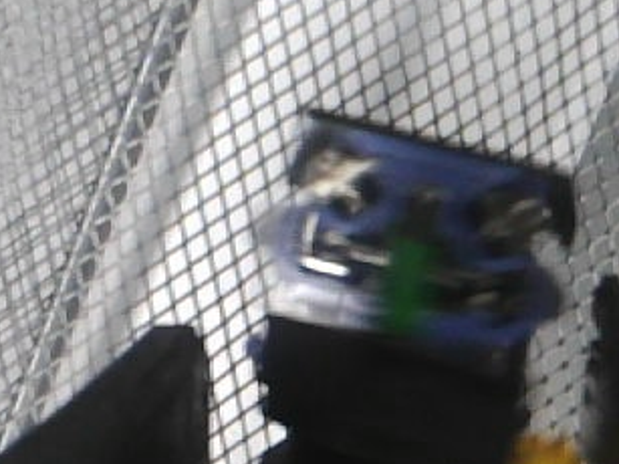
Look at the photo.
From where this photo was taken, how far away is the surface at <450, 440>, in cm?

11.4 cm

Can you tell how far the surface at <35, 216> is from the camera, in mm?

243 mm

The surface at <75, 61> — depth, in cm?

23.3 cm

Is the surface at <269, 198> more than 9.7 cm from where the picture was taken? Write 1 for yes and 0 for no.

1

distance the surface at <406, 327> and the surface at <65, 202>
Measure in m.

0.149 m

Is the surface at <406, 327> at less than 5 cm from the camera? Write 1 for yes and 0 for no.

0

